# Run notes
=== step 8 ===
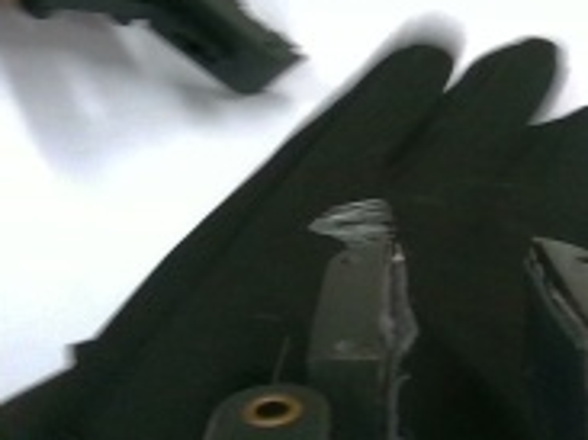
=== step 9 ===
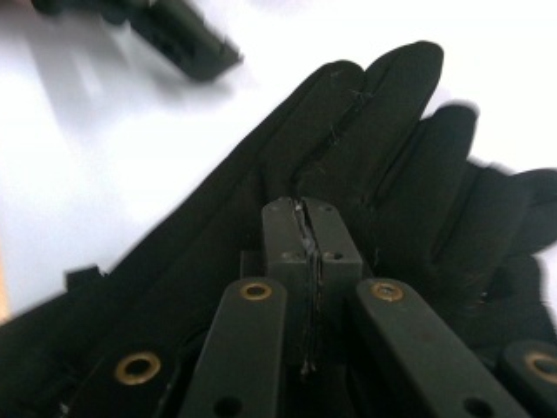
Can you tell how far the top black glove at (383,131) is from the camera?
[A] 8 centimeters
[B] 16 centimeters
B

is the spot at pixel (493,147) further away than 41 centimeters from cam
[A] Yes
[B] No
B

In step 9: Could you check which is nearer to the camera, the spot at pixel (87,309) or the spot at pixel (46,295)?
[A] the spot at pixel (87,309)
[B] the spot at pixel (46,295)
A

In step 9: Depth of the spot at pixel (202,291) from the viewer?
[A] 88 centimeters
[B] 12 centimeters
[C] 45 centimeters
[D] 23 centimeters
B

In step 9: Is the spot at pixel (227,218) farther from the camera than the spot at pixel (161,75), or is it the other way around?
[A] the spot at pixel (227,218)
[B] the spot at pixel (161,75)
B

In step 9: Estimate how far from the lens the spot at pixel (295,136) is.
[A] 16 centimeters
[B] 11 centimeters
A

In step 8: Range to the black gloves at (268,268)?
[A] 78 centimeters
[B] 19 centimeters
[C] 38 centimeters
B

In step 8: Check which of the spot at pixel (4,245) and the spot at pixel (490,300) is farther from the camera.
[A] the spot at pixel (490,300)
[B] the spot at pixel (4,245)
B

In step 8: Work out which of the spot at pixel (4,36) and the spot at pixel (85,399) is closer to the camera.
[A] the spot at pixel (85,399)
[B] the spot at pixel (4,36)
A

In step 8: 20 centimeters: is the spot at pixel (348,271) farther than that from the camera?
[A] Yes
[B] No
B

